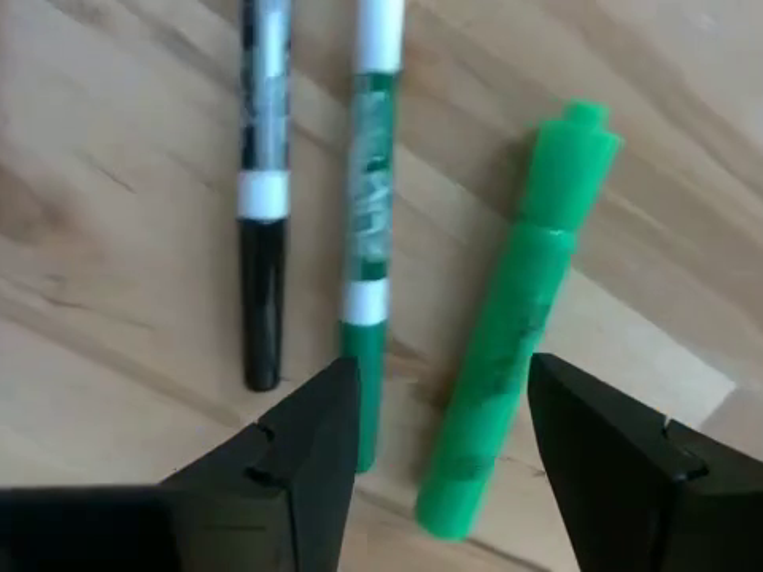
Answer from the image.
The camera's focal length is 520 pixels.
**Question:** Relative to my gripper, is the black pen on the left or the right? Return JSON.
**Answer:** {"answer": "left"}

**Question:** Relative to my gripper, is the green marker at (577, 145) on the left or the right? Return JSON.
**Answer:** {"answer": "right"}

